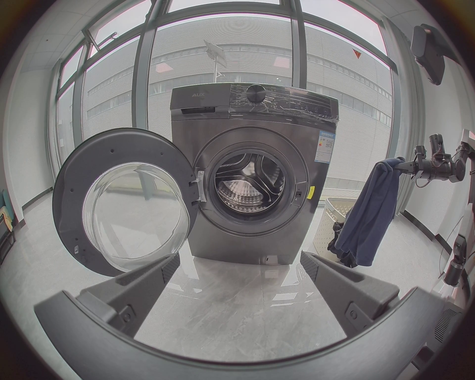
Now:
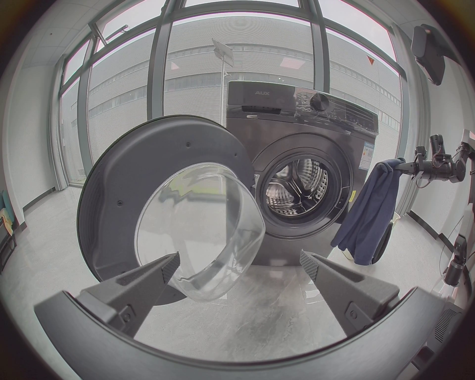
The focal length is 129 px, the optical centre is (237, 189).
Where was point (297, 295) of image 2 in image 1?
[257, 295]
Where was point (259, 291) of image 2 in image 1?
[218, 286]
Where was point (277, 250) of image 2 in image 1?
[237, 246]
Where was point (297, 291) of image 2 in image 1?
[257, 291]
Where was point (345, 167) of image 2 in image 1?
[298, 161]
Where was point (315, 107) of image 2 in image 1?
[250, 100]
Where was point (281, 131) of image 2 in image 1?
[218, 129]
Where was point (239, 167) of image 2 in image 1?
[169, 164]
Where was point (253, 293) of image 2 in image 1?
[212, 287]
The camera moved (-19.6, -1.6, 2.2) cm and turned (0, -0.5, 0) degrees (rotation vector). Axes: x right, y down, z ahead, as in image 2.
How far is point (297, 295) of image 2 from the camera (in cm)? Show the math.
In image 1: (257, 295)
Lens distortion: too large to triangulate
Estimated depth: about 48.2 cm
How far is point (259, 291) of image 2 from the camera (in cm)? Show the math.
In image 1: (218, 286)
Lens distortion: too large to triangulate
Estimated depth: about 52.0 cm
